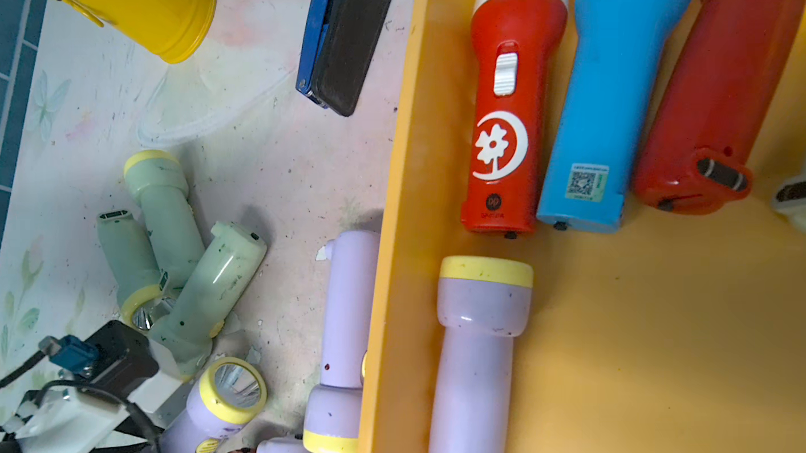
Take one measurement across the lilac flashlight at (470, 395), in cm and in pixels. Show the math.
True span: about 3.5 cm
Opposite edges: (435, 392), (509, 399)
Apparent span = sqrt((509 - 435)^2 + (399 - 392)^2) = 74 px
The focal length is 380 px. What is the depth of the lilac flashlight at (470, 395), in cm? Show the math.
Depth = focal length * true span / apparent span = 380 * 3.5 / 74 = 18.0 cm
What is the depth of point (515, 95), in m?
0.191
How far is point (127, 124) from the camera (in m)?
0.433
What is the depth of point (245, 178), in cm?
33.1
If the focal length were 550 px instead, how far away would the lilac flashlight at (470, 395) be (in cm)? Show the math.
Depth = focal length * true span / apparent span = 550 * 3.5 / 74 = 26.0 cm
